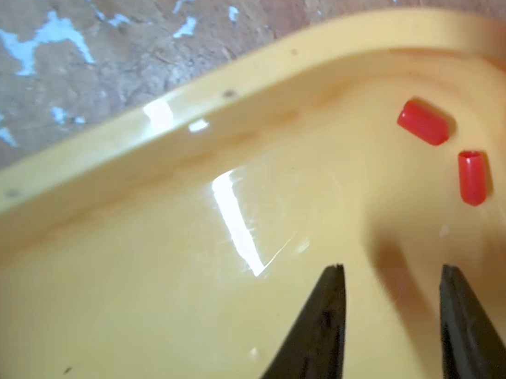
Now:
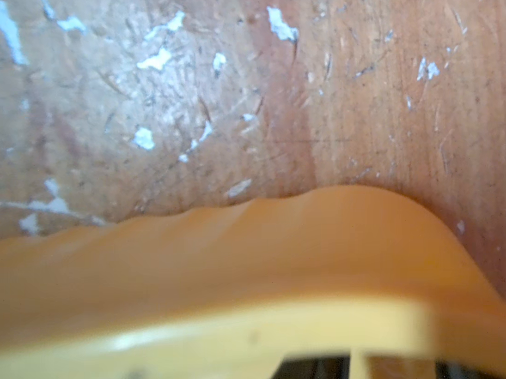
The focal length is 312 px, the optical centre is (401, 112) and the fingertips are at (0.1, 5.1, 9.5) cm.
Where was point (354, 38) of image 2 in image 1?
out of view
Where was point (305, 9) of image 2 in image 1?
out of view
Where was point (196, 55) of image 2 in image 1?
[214, 14]
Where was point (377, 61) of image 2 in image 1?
out of view
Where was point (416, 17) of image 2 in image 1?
out of view
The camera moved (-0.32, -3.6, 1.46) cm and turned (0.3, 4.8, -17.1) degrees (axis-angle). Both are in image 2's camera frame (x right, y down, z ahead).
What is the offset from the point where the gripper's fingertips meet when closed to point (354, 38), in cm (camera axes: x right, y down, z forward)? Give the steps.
In image 1: out of view, so can't triangulate
Depth ≈ 9.5 cm
Right of the camera ≈ -1.4 cm
Down from the camera ≈ -2.1 cm
Offset = (right, down, depth) − fingertips = (-1.4, -2.1, 9.5) − (0.1, 5.1, 9.5) = (-1.5, -7.2, 0.0) cm
Would the fingertips close on that exact spot? no
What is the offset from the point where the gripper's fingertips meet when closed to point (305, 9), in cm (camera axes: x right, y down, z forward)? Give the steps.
In image 1: out of view, so can't triangulate
Depth ≈ 9.2 cm
Right of the camera ≈ -2.8 cm
Down from the camera ≈ -2.8 cm
Offset = (right, down, depth) − fingertips = (-2.8, -2.8, 9.2) − (0.1, 5.1, 9.5) = (-2.9, -7.9, -0.3) cm
Would the fingertips close on that exact spot? no
